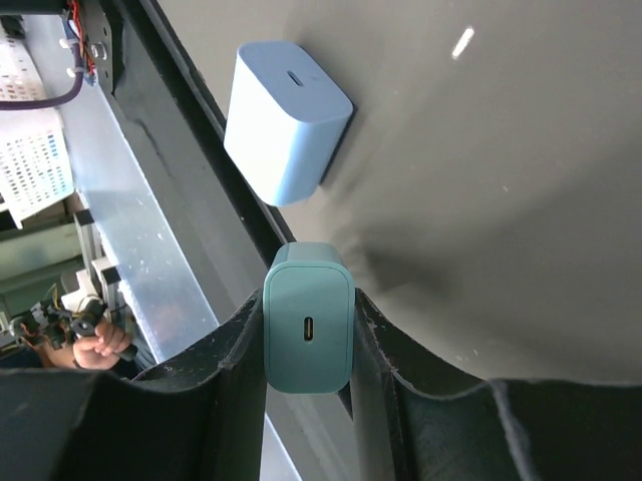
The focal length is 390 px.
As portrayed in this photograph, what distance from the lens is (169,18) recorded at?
0.721 feet

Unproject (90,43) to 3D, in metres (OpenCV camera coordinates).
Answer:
(-0.191, -0.167, 0.323)

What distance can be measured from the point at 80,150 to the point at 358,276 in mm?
563

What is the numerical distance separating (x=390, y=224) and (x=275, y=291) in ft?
0.161

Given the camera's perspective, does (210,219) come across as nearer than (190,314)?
Yes

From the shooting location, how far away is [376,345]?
90mm

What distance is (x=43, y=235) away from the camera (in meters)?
5.222

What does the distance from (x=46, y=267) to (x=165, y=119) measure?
6.041 meters

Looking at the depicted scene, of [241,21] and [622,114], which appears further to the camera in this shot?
[241,21]

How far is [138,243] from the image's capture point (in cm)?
45.9

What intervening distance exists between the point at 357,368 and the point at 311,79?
0.096 meters

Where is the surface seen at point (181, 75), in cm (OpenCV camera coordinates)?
(-9.0, -10.8, 25.1)

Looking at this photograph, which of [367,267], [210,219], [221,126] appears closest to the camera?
[367,267]

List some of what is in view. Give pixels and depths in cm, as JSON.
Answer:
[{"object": "teal charger", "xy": [308, 328], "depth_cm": 11.6}, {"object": "light blue charger", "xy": [283, 120], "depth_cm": 12.3}]

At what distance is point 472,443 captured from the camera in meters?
0.031

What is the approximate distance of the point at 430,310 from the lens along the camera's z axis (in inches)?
5.46

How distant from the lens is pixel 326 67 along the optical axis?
0.453 ft

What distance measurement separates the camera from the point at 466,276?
12.1 cm
